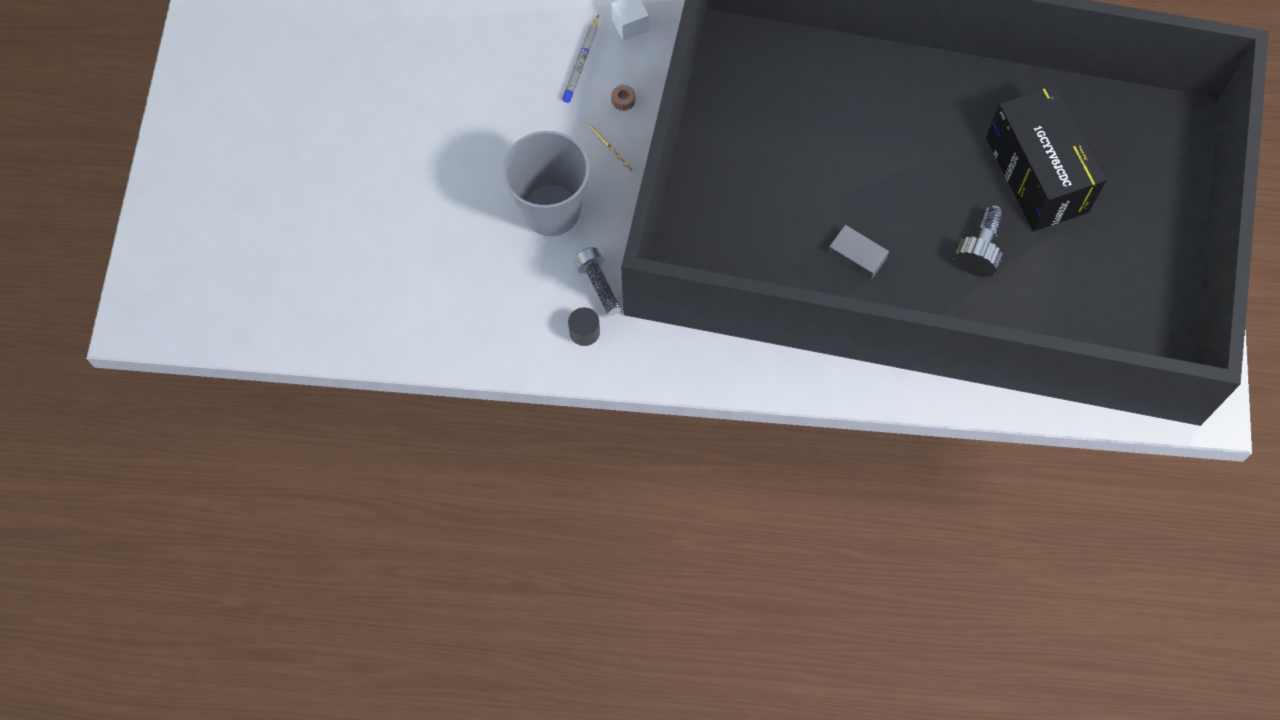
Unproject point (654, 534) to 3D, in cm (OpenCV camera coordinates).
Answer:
(2.2, 26.5, 243.1)

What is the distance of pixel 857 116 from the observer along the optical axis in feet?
5.768

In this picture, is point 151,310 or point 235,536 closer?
point 151,310

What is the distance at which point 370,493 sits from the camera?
96.82 inches

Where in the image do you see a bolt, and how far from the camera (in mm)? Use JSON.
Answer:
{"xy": [591, 267], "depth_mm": 1673}

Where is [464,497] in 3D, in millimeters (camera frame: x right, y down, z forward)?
(-269, 211, 2455)

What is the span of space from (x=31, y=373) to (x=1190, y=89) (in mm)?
1782

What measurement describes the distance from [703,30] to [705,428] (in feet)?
2.759

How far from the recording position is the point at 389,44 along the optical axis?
180.2 centimetres

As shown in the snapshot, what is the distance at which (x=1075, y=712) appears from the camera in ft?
7.630

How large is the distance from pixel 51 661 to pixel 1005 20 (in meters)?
1.637

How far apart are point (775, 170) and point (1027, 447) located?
93.3cm

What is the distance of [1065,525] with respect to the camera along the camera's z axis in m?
2.429

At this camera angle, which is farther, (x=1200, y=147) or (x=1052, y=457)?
(x=1052, y=457)

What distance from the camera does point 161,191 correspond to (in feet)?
5.696

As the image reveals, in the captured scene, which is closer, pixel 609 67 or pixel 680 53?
pixel 680 53

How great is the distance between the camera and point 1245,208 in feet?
5.188

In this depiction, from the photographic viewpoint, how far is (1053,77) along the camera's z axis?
1774mm
